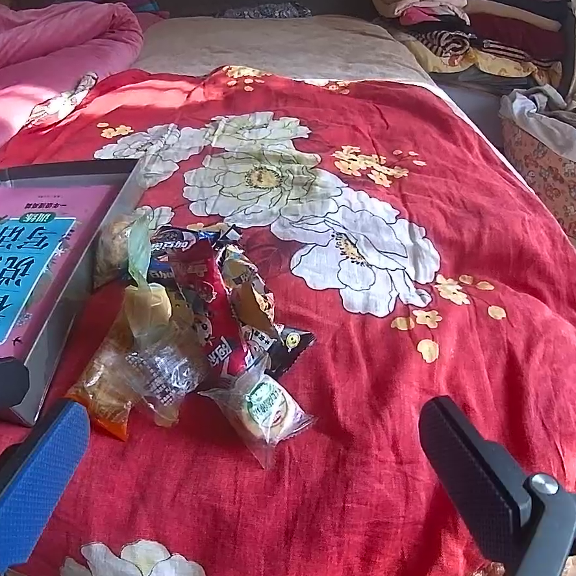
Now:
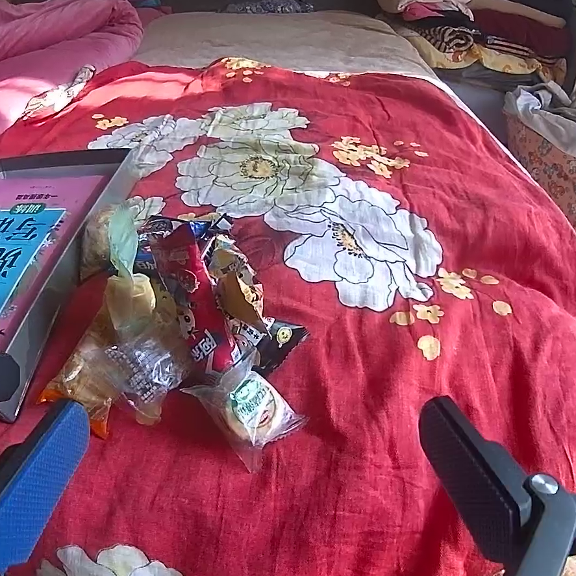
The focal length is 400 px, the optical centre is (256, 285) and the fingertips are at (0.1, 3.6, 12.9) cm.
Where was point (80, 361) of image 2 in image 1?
[101, 367]
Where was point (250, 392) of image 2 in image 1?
[264, 394]
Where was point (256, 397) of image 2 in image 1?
[269, 398]
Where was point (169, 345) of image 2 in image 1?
[186, 351]
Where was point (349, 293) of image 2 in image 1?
[352, 299]
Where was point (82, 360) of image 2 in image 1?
[102, 366]
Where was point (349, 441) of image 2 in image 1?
[355, 439]
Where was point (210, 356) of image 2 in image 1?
[225, 361]
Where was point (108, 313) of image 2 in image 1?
[127, 322]
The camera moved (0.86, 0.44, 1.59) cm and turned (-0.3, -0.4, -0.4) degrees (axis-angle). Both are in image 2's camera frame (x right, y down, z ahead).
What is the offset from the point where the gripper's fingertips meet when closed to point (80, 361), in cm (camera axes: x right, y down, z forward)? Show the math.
In image 1: (101, 367)
Lens distortion: too large to triangulate
Depth ≈ 22.1 cm
Right of the camera ≈ -10.5 cm
Down from the camera ≈ 4.6 cm
From the fingertips = (right, down, depth) − fingertips = (-10.5, 4.6, 22.1) − (0.1, 3.6, 12.9) = (-10.6, 1.0, 9.2) cm
If I closed now, would that point be between the fingertips? no
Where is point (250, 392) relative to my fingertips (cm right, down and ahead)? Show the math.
In image 1: (264, 394)
Lens distortion: small
Corrected for the turn = (264, 394) rotated by (0.3, 0.4, 0.4) degrees = (266, 392)
Parallax in x = 266 − 250 = 16 px
Pixels from centre = 266 − 256 = 10 px
Depth = (focal length × move right − pixels from centre × move ahead) / parallax = (400 × 0.86 − 10 × 1.59) / 16 = (344 − 15.9) / 16 = 328.1 / 16 = 20.5 cm
Right of the camera = (x − centre x) × depth / focal length = (250 − 256) × 20.5 / 400 = -0.3 cm
Down from the camera = (y − centre y) × depth / focal length = (392 − 285) × 20.5 / 400 = 5.5 cm
From the fingertips = (right, down, depth) − fingertips = (-0.3, 5.5, 20.5) − (0.1, 3.6, 12.9) = (-0.4, 1.9, 7.6) cm
If I closed now, would that point be between the fingertips? no
